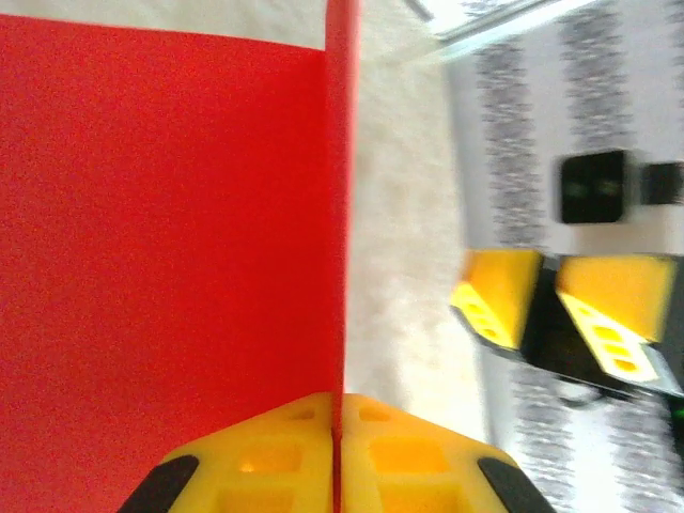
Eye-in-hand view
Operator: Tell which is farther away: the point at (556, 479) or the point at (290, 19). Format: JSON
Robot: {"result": "point at (556, 479)"}
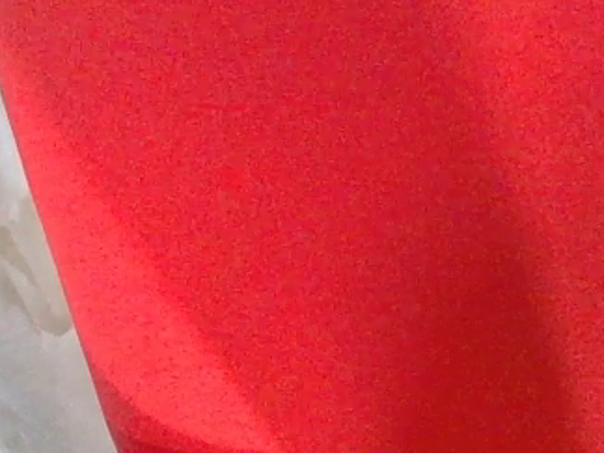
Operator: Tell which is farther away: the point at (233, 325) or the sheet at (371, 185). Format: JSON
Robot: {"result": "point at (233, 325)"}
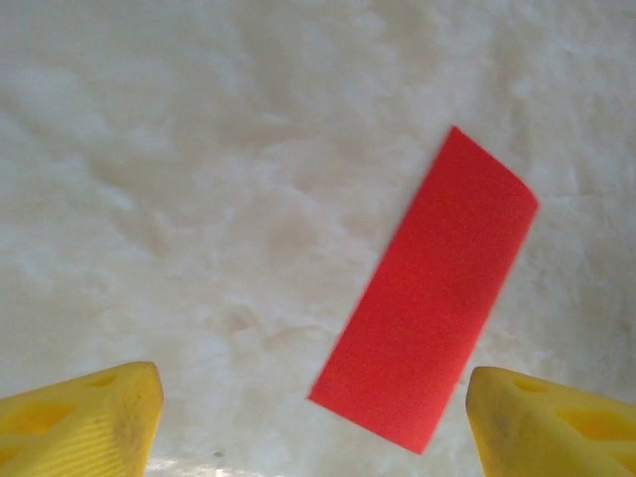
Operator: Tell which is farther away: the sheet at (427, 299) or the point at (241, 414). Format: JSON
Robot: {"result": "sheet at (427, 299)"}
